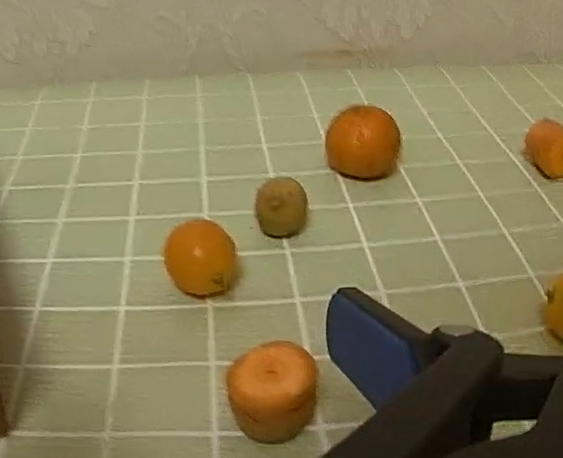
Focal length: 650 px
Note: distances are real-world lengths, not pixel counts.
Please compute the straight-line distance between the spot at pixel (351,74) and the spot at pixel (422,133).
0.095 m
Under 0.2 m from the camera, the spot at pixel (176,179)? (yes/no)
no
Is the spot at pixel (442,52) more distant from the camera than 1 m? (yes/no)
no
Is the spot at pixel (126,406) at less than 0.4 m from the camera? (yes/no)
yes
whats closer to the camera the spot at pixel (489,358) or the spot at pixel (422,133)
the spot at pixel (489,358)
